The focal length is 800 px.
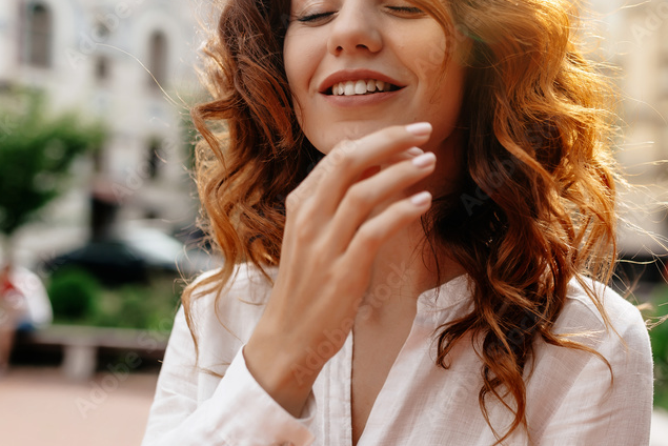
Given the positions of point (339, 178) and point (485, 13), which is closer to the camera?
point (339, 178)

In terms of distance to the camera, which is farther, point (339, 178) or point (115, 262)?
point (115, 262)

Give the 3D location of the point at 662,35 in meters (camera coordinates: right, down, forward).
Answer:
(8.95, -5.12, 20.97)

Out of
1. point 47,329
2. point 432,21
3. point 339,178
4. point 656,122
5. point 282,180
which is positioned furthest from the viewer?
point 656,122

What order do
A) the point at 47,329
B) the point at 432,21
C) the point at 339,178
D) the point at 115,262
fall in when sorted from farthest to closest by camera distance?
1. the point at 115,262
2. the point at 47,329
3. the point at 432,21
4. the point at 339,178

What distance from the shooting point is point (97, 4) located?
74.7ft

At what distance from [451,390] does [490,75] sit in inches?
24.4

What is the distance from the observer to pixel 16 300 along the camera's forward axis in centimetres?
978

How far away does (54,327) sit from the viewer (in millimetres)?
10560

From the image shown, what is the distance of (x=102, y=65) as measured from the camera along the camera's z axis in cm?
2323

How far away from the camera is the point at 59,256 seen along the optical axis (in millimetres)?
15320

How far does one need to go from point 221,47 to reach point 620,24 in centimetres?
2190

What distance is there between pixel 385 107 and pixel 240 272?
60 centimetres

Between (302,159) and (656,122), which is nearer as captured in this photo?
(302,159)

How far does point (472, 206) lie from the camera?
1626 millimetres

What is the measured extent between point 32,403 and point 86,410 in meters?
0.71

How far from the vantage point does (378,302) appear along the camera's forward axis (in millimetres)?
1684

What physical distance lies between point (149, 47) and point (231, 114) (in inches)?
915

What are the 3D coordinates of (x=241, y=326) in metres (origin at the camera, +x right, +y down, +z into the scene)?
(-0.20, 0.22, 1.75)

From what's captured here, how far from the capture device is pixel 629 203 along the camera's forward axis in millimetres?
1892

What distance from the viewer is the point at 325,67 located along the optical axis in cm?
146

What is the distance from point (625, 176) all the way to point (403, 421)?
0.87 meters

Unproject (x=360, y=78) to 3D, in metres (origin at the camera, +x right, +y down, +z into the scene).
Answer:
(0.05, -0.26, 1.43)
